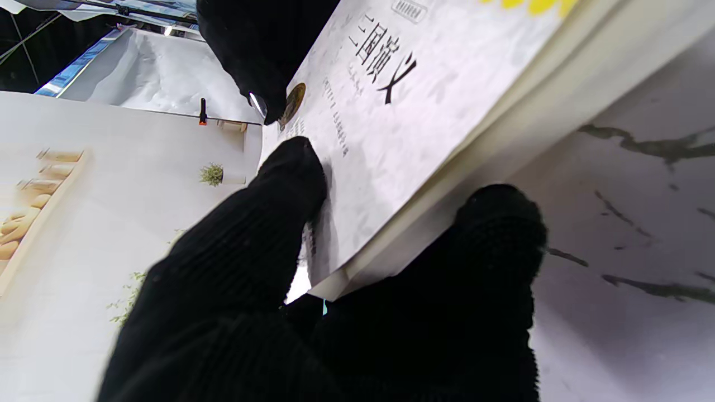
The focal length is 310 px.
From the viewpoint of this photo, the spot at (60, 321) is 52.3 centimetres away.
Measured from the camera, the spot at (99, 220) is 69.0 centimetres away.
Checking the spot at (600, 355) against the spot at (23, 31), the one with less depth is the spot at (600, 355).
Measured in 3D, the distance from the spot at (600, 355) to the spot at (19, 62) is 525.6 centimetres.
The depth of the spot at (543, 196) is 11.0 centimetres.
The actual distance between the spot at (60, 321) and the spot at (99, 220) is close to 24.8 centimetres.
As far as I can tell, the spot at (19, 62) is 334.6 centimetres from the camera.
